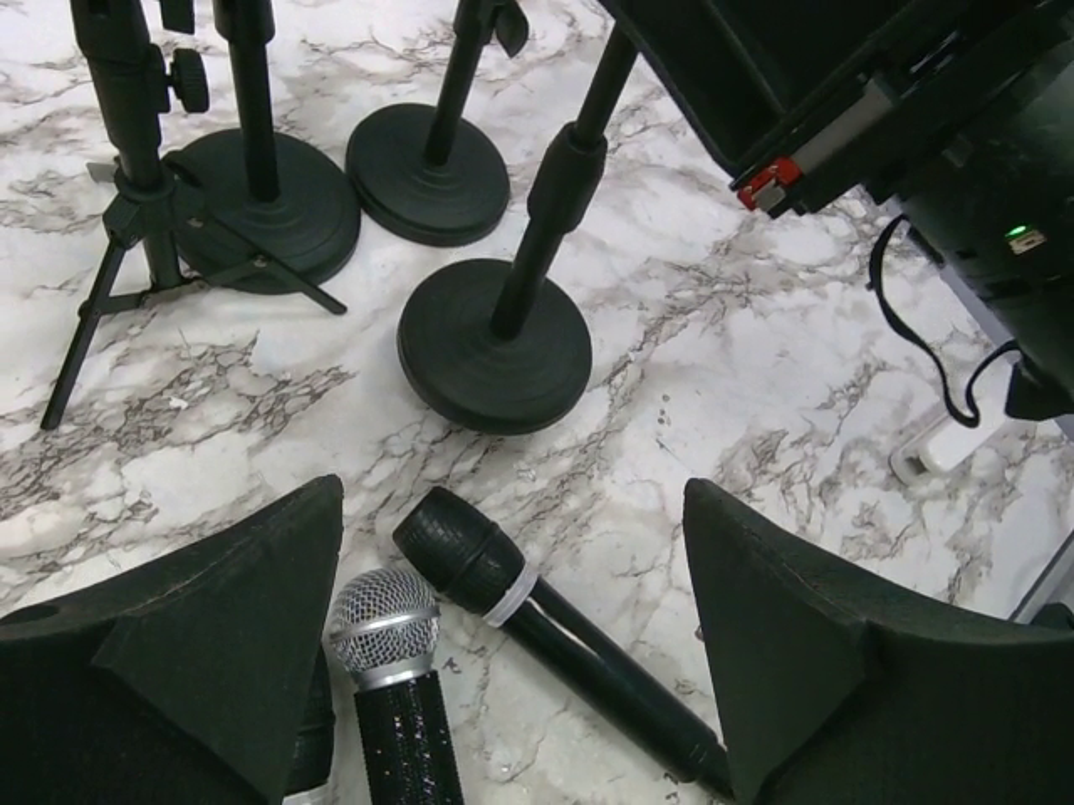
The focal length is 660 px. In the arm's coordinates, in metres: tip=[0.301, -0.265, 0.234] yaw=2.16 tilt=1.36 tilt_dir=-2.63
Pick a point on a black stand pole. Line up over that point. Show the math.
Black stand pole: pixel (494, 342)
Where the gripper would land: (391, 616)
Error right in the image ~ 0.040 m
Error up in the image ~ 0.148 m
Image right, in the arm's axes = (cos(yaw), sin(yaw)) = (cos(2.16), sin(2.16)) = (-0.556, 0.831)
Image up, in the arm's axes = (-sin(yaw), cos(yaw)) = (-0.831, -0.556)
Move = error right * image right + error up * image up = 0.040 * (-0.556, 0.831) + 0.148 * (-0.831, -0.556) = (-0.145, -0.049) m
Target = tip + move = (0.301, -0.265) + (-0.145, -0.049) = (0.156, -0.314) m
Distance to move = sqrt((-0.145)**2 + (-0.049)**2) = 0.153 m
Lined up before the move (within 0.02 m)? 0.153 >= 0.02, so no
